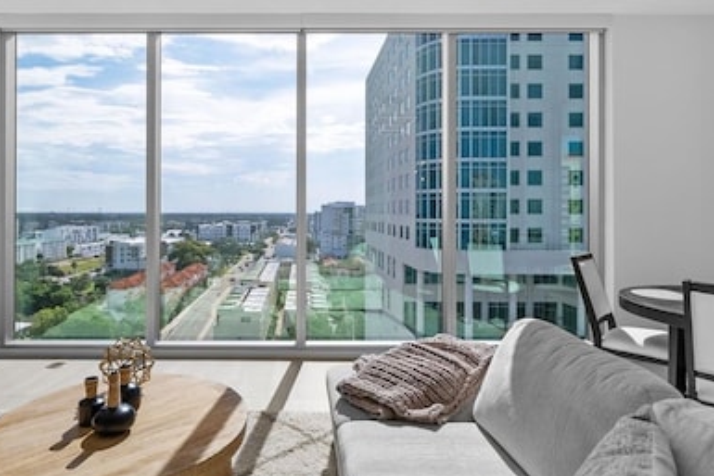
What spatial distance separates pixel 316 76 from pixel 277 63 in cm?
34

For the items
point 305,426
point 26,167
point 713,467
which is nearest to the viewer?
point 713,467

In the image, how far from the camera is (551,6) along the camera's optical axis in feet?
14.5

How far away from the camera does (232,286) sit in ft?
15.2

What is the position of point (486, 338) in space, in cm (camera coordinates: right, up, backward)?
(106, -83, -482)

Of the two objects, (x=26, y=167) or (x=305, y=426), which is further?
(x=26, y=167)

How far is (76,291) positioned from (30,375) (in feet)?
2.72

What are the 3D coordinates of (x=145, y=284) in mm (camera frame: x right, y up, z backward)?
(-1778, -386, -4492)

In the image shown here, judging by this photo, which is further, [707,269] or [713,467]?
[707,269]

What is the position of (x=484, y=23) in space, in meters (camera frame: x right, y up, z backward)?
(1.01, 1.74, -4.53)

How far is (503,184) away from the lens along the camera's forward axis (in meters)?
4.77

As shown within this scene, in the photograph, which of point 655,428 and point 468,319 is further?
point 468,319

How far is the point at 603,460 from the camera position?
111cm

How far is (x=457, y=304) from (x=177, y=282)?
2357 mm

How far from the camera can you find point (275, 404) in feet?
11.1

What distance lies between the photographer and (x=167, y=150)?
4.46 metres

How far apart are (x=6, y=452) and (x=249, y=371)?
7.99 ft

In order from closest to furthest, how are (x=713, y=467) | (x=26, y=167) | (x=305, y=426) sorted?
(x=713, y=467), (x=305, y=426), (x=26, y=167)

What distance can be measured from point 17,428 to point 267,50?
11.4ft

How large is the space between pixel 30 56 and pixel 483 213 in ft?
13.1

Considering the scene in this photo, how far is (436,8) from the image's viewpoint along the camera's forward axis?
14.2 ft

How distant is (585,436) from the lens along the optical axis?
1.48 metres

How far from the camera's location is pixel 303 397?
3558mm
